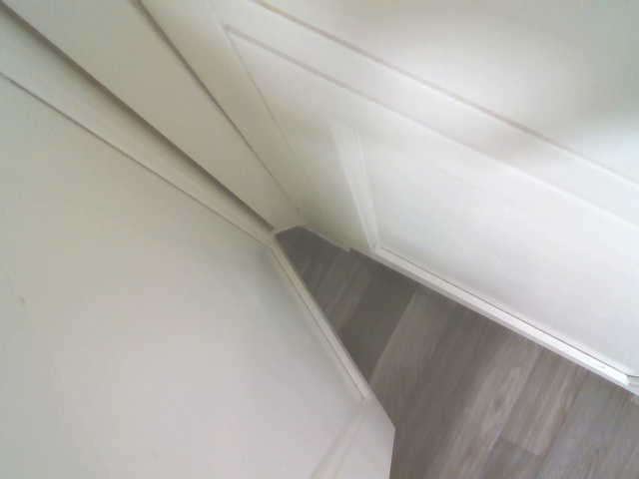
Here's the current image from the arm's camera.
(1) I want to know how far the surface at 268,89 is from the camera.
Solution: 34 centimeters
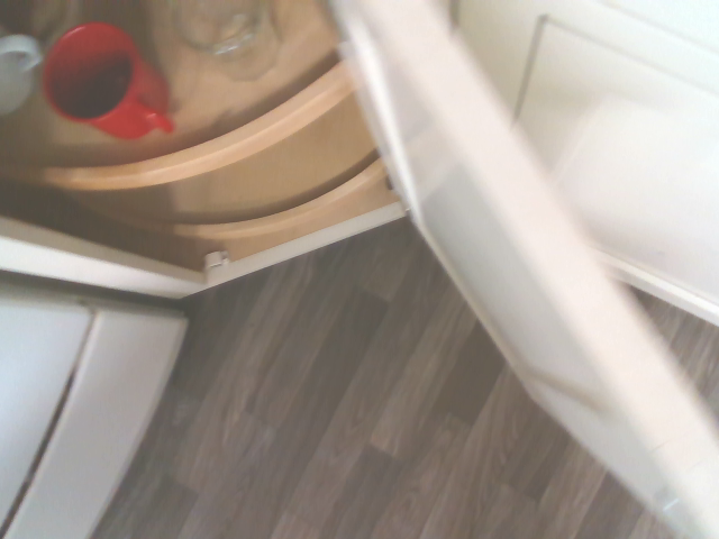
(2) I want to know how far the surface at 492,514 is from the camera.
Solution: 99 centimeters
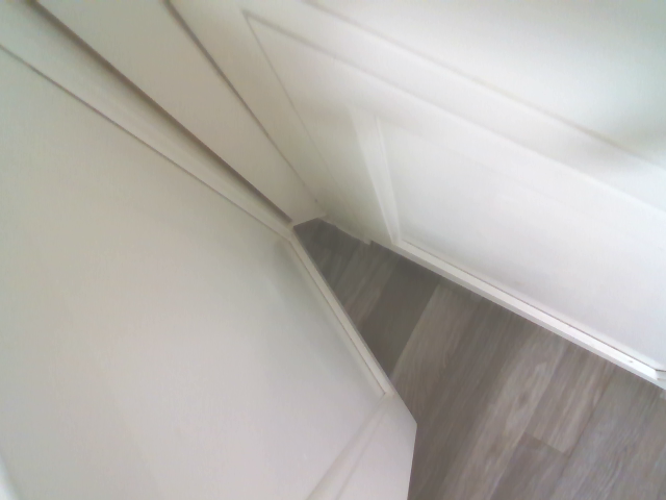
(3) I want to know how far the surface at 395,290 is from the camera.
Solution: 91 centimeters
